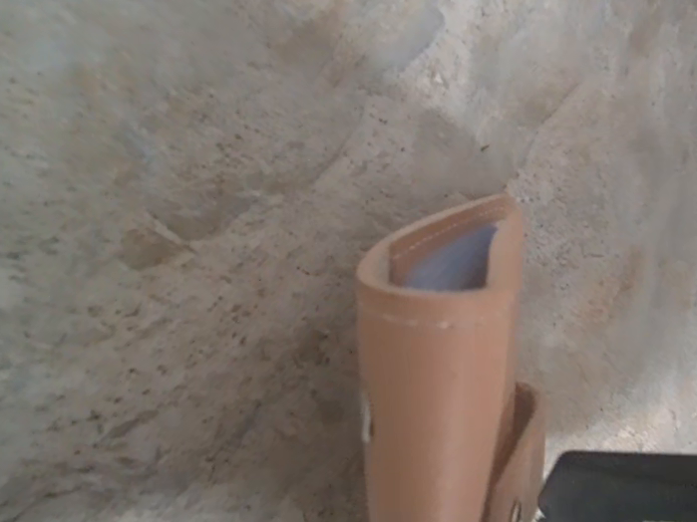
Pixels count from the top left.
Would the point at column 472, row 90 be more than 7 centimetres from the camera in this shot? Yes or no? Answer: Yes.
Between the point at column 569, row 441 and the point at column 270, row 347, what's closest to the camera? Reply in plain English. Answer: In the comparison between the point at column 569, row 441 and the point at column 270, row 347, the closer to the camera is the point at column 270, row 347.
Find out if the point at column 259, row 39 is farther than 6.3 centimetres from the camera
Yes or no? Answer: Yes.
The point at column 383, row 21 is it farther from camera than the point at column 51, row 110? Yes or no? Answer: Yes.
I want to know how far the point at column 472, row 90 is from the point at column 569, row 441. Measure in cm. Reply in plain English. Answer: distance from the point at column 472, row 90 to the point at column 569, row 441 is roughly 9.2 centimetres
What's the camera depth reading for the point at column 56, row 398 (cm)? Reply in plain English. Answer: Relative to the camera, the point at column 56, row 398 sits at a depth of 9.6 centimetres.
Measure how far the point at column 51, row 110 and the point at column 383, row 21 are from each other. Measure in cm. Reply in plain English. Answer: The distance separating the point at column 51, row 110 and the point at column 383, row 21 is roughly 5.5 centimetres.
